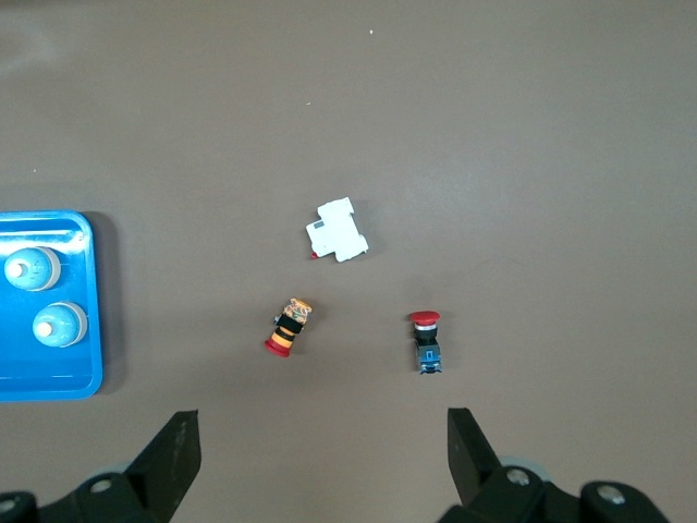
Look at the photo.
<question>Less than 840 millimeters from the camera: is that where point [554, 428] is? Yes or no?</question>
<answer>yes</answer>
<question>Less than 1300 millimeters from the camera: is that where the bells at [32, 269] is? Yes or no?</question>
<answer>yes</answer>
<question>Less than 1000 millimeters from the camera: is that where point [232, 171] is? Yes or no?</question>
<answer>yes</answer>
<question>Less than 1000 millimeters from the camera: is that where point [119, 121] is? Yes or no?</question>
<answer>yes</answer>
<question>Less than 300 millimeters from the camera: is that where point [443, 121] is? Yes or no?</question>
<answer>no</answer>
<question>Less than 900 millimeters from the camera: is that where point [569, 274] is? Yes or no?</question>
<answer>yes</answer>
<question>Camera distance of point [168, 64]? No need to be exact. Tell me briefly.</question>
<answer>581 millimeters, roughly.</answer>
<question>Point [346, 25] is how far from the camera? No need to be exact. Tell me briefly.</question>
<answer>It's 568 millimeters away.</answer>
